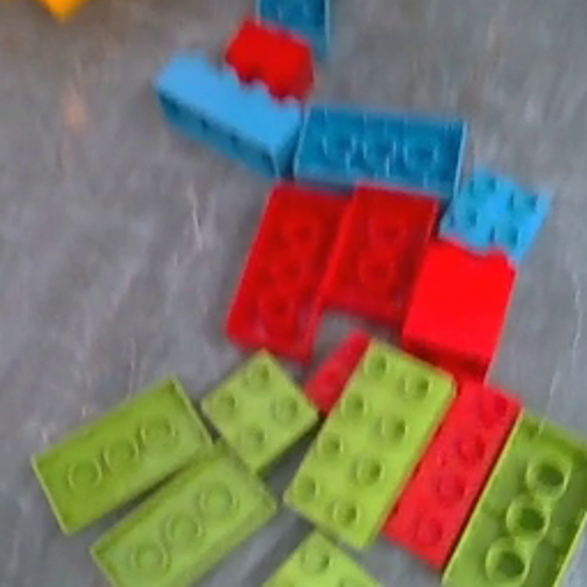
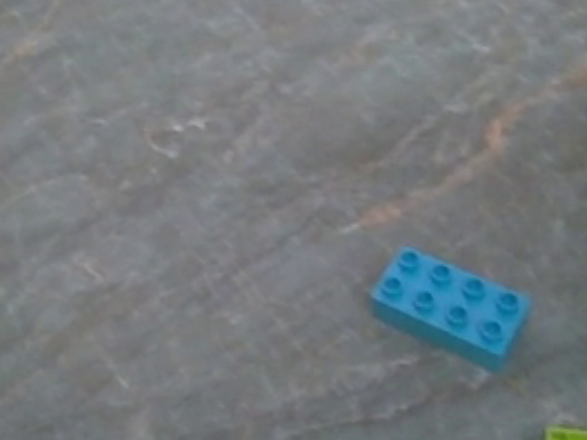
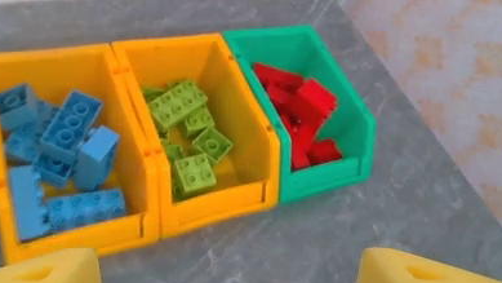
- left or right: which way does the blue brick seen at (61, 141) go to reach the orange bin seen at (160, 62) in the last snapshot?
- right
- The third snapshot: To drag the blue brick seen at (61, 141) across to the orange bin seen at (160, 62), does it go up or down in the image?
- up
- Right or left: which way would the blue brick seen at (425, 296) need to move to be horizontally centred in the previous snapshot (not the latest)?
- left
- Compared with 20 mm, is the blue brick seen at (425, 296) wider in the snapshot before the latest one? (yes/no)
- yes
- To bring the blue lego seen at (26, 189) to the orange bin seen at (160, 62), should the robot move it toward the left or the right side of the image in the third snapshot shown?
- right
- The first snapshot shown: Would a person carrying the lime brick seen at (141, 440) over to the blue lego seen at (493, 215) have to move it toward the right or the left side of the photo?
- right
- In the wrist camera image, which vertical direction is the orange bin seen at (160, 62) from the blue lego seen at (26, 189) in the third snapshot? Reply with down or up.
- up
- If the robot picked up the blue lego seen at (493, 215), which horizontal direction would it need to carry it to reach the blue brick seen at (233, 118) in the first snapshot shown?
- left
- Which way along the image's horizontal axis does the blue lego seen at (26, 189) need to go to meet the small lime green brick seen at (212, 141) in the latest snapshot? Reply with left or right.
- right
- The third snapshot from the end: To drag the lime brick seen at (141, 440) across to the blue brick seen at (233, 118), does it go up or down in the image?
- up
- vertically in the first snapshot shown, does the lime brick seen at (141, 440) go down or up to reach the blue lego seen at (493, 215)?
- up
